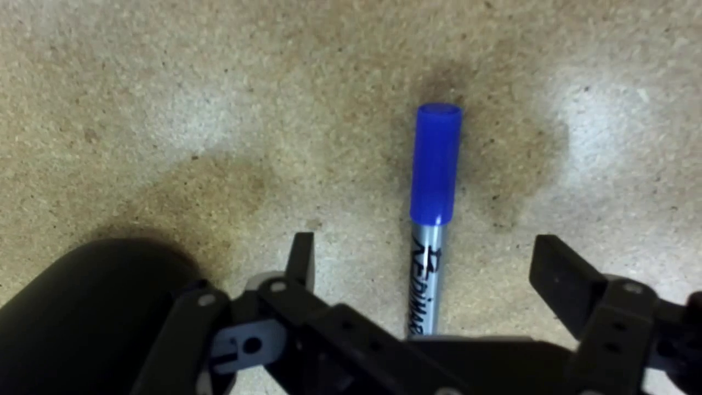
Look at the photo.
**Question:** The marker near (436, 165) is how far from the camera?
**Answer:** 147 millimetres.

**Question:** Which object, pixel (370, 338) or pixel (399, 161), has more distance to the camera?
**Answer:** Pixel (399, 161).

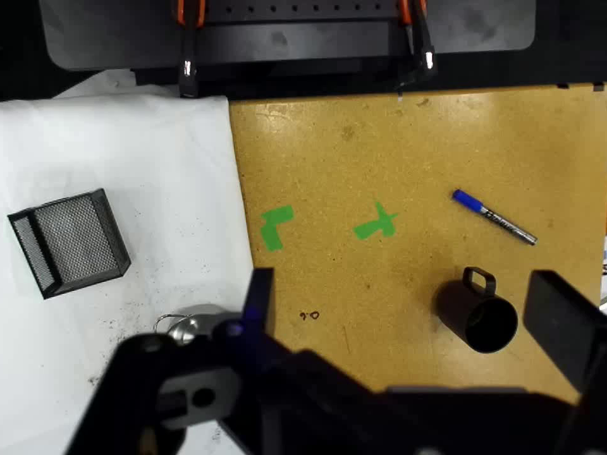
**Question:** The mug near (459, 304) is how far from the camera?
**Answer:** 665 millimetres.

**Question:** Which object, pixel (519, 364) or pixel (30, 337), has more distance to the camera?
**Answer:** Pixel (519, 364).

